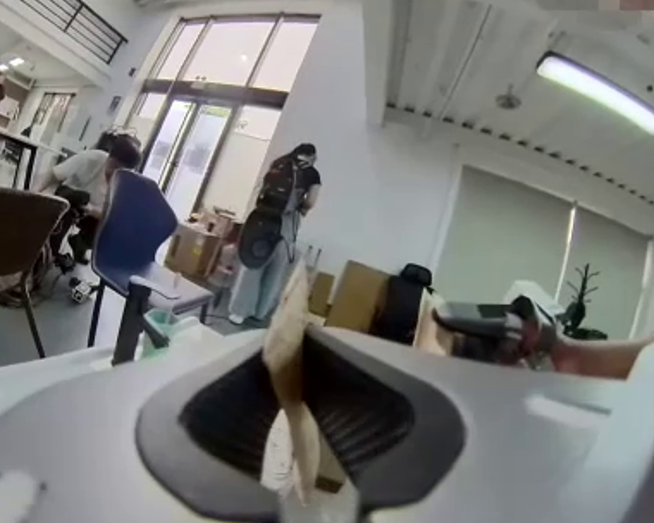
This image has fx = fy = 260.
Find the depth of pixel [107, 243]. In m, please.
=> around 0.78 meters
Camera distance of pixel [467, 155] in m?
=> around 2.85 meters
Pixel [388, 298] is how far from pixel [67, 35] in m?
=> around 6.85 meters
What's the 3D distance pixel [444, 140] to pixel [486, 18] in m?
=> around 1.72 meters
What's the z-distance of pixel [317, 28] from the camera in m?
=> around 2.97 meters
